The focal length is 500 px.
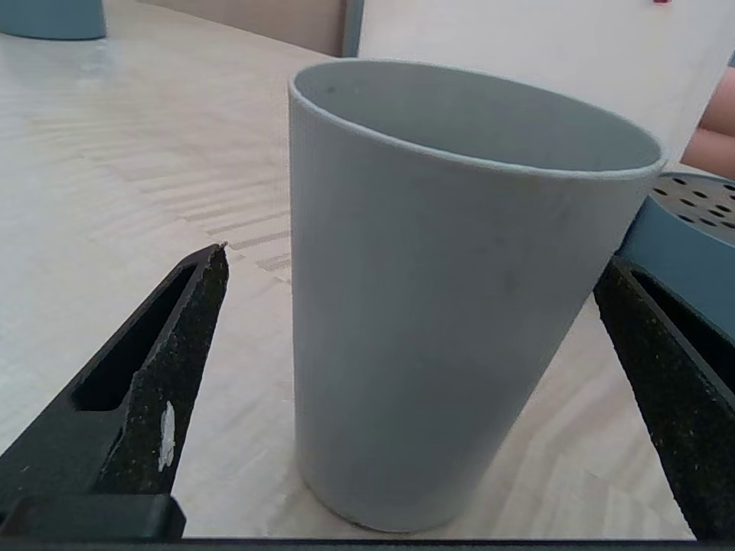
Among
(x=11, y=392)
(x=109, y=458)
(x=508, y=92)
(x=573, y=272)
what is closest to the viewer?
(x=109, y=458)

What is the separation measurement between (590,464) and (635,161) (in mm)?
114

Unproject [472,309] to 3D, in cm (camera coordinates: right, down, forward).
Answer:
(1.9, 0.6, 9.1)

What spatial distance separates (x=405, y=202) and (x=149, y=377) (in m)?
0.052

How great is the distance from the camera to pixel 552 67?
0.739 feet

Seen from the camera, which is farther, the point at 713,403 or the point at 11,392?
the point at 11,392

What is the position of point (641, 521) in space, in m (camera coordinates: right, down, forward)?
(0.086, 0.077, 0.155)

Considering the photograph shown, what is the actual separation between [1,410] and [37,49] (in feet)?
1.827

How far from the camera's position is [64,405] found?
0.254ft

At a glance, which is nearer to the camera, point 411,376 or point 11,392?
point 411,376

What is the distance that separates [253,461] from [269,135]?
32.0 cm

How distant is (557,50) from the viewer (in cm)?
22.1

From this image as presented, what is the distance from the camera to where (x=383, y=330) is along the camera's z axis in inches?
3.85

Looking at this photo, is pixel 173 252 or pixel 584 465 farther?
pixel 173 252

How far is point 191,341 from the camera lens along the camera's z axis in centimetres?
10.3

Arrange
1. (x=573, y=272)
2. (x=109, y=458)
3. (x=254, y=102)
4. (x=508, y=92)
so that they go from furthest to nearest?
(x=254, y=102), (x=508, y=92), (x=573, y=272), (x=109, y=458)

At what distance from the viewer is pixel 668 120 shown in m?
0.241

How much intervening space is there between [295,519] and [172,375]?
0.234 ft

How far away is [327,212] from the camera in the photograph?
0.092 metres

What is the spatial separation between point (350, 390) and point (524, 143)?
0.260ft

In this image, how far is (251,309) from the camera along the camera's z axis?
8.63 inches

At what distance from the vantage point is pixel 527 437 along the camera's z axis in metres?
0.178

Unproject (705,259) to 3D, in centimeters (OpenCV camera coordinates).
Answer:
(15.9, -0.8, 23.3)
